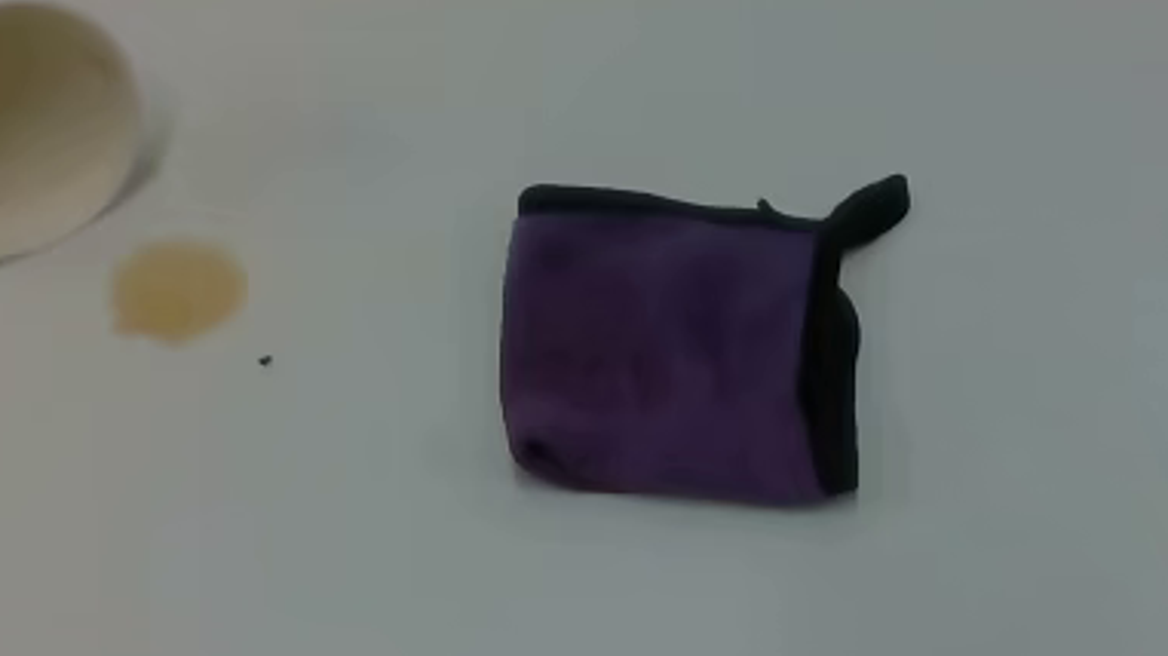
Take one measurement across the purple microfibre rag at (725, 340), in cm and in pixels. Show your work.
Actual size ≈ 10.9 cm
Opposite edges: (504, 340), (856, 340)
Apparent size = 856 - 504 = 352 px
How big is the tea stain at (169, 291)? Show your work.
Actual size ≈ 4.1 cm
Opposite edges: (114, 291), (243, 291)
Apparent size = 243 - 114 = 129 px
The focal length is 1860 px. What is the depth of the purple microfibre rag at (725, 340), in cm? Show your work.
Distance = focal length × actual size / apparent size = 1860 × 10.9 / 352 = 57.6 cm
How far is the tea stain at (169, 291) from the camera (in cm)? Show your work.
Distance = focal length × actual size / apparent size = 1860 × 4.1 / 129 = 59.1 cm
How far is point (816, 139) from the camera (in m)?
0.644
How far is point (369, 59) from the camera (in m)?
0.658
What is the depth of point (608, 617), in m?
0.546
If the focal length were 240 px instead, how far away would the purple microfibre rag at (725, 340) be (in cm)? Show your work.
Distance = focal length × actual size / apparent size = 240 × 10.9 / 352 = 7.4 cm
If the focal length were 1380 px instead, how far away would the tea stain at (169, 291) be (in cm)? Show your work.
Distance = focal length × actual size / apparent size = 1380 × 4.1 / 129 = 43.9 cm
